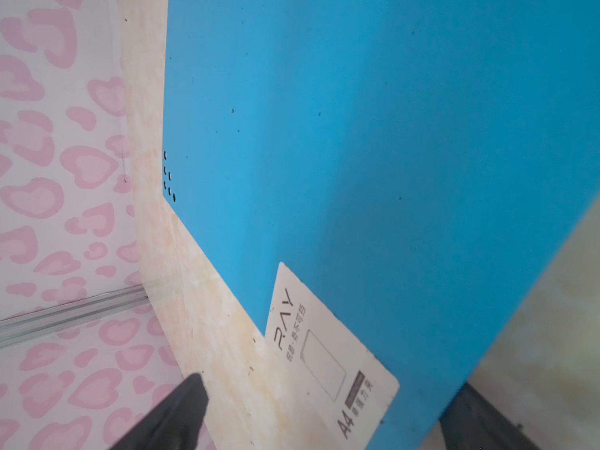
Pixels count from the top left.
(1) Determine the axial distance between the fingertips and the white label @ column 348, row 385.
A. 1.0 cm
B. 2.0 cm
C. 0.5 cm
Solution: B. 2.0 cm
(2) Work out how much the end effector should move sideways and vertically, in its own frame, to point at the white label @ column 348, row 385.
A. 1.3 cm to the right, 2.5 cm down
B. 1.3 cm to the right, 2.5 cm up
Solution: A. 1.3 cm to the right, 2.5 cm down
